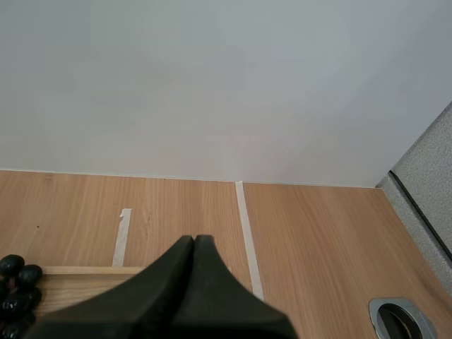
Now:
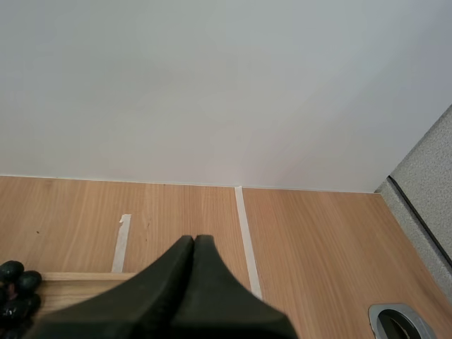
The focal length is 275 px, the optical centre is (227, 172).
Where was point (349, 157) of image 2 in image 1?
[351, 151]
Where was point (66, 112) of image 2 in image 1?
[65, 106]
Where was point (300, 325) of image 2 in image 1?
[300, 319]
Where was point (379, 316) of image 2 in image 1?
[379, 310]
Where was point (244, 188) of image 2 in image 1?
[244, 183]
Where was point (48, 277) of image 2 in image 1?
[49, 271]
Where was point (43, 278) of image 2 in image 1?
[44, 272]
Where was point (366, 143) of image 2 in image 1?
[368, 137]
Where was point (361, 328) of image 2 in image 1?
[361, 321]
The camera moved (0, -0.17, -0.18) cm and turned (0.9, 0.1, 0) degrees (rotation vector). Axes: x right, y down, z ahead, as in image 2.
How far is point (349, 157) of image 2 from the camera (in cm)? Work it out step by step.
Same point in image 1: (351, 151)
Lens distortion: small
Corrected for the turn = (351, 151) rotated by (-0.9, -0.1, 0) degrees = (350, 155)
Shift in y = 155 - 157 = -2 px, too small to triangulate
Depth by eye ≈ 42.4 cm
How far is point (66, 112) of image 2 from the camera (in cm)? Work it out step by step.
Same point in image 1: (65, 106)
Lens distortion: small
Corrected for the turn = (65, 106) rotated by (-0.9, -0.1, 0) degrees = (65, 110)
Shift in y = 110 - 112 = -2 px, too small to triangulate
Depth by eye ≈ 31.7 cm
